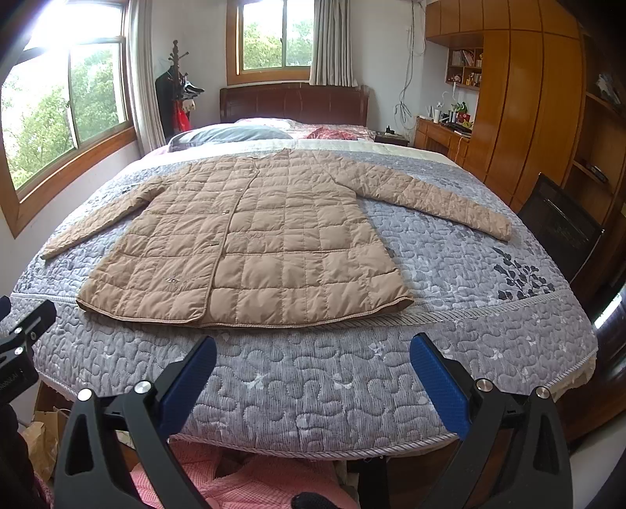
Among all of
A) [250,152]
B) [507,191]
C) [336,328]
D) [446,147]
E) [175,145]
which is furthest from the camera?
[446,147]

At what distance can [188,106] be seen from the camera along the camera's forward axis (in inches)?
73.66

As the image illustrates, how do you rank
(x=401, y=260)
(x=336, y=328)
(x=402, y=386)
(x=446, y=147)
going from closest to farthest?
1. (x=402, y=386)
2. (x=336, y=328)
3. (x=401, y=260)
4. (x=446, y=147)

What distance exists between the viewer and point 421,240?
392 millimetres

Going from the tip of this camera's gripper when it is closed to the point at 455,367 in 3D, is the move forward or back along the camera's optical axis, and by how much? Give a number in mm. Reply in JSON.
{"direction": "back", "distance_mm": 52}

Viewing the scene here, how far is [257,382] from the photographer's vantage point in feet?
0.721

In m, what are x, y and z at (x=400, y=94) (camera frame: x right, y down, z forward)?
(1.136, -2.255, 2.375)

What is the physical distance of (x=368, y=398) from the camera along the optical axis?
8.24 inches

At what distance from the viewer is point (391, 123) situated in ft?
8.674

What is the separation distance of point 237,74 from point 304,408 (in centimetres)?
328.4

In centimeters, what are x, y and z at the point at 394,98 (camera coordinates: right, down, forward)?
(105.8, -220.2, 242.2)

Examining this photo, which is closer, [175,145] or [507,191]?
[175,145]

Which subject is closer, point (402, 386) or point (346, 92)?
point (402, 386)

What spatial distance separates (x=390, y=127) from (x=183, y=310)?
10.868 ft

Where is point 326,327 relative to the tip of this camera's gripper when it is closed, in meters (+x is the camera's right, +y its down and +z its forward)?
(0.015, 0.031, 0.140)

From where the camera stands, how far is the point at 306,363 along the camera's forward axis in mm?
237

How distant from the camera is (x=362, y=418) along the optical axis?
19.5 centimetres

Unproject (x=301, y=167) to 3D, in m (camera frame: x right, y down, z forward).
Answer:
(-0.027, -0.249, 0.558)

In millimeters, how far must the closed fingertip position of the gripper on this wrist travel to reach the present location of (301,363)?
126

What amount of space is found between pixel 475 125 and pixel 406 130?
4.266 feet

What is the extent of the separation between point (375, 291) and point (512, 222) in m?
0.531

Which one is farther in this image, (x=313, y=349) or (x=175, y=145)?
(x=175, y=145)

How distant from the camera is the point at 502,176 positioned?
136.5cm

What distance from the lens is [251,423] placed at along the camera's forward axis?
0.189 m

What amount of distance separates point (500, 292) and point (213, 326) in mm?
433

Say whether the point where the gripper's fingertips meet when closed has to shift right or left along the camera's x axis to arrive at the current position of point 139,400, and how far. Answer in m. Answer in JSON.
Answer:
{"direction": "left", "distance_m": 0.058}

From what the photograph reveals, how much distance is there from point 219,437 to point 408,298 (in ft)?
0.845
